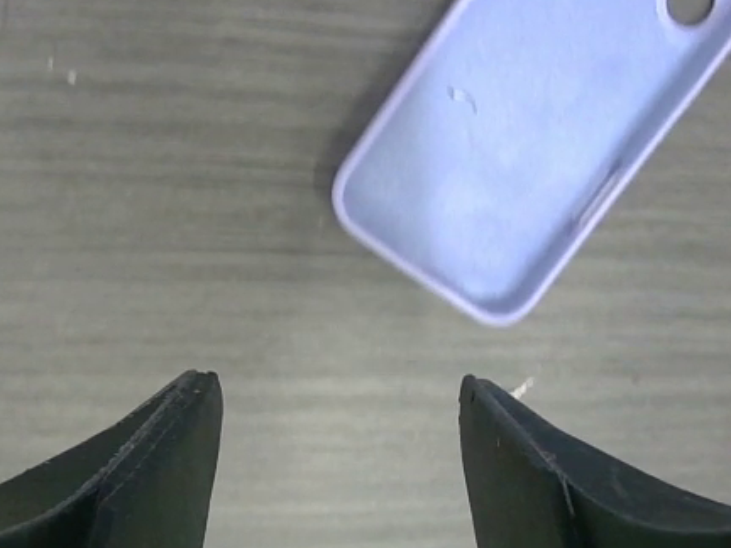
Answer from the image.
Gripper pointing at the phone case at (560, 68) with under 4 centimetres of offset from its axis? True or false?
false
Is the phone case at (560, 68) beyond where the jaws end up after a 7 centimetres advance along their pointing direction? True or false?
true
